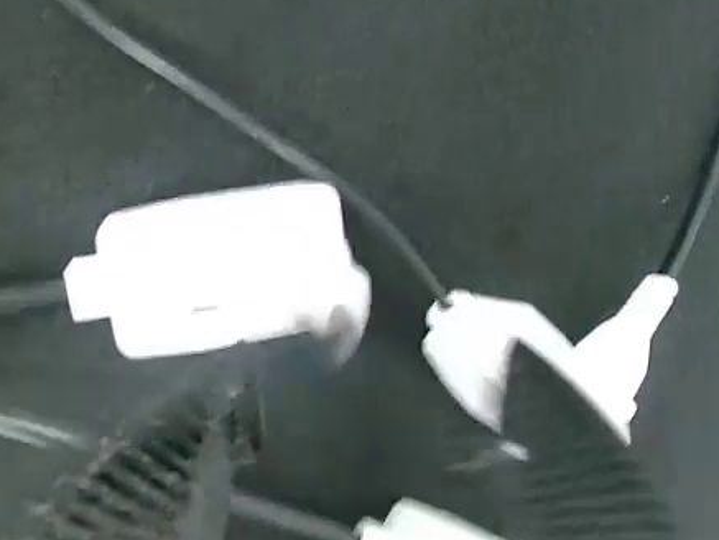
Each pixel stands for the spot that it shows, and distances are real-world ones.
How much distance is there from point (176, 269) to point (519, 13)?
0.331ft

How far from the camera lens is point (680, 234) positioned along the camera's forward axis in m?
0.204

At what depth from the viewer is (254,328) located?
0.516ft

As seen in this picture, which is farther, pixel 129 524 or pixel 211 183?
pixel 211 183

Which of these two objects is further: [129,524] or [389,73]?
[389,73]

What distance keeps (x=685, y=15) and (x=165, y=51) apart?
0.430ft

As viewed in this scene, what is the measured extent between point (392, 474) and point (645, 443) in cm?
7.6

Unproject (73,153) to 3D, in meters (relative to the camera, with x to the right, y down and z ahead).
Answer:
(-0.059, -0.024, 0.152)

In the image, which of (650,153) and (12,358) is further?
(650,153)

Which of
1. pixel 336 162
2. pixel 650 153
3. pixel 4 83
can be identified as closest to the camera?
pixel 4 83

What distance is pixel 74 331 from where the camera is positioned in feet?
0.518

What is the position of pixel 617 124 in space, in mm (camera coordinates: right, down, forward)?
(65, -37, 193)

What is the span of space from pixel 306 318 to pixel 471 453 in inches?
2.60

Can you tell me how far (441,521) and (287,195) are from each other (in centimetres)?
9.1

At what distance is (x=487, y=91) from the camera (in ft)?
0.592

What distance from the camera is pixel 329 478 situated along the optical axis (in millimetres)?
182

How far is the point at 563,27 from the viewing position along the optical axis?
0.184 metres

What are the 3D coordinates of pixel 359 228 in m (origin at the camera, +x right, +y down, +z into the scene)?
(0.000, -0.010, 0.175)

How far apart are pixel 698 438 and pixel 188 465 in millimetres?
170

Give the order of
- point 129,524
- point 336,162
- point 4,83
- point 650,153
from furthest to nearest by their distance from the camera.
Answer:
point 650,153 → point 336,162 → point 4,83 → point 129,524

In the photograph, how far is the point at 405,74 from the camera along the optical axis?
173 millimetres

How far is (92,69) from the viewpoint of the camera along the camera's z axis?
152 mm

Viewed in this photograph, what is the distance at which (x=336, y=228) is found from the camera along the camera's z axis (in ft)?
0.528
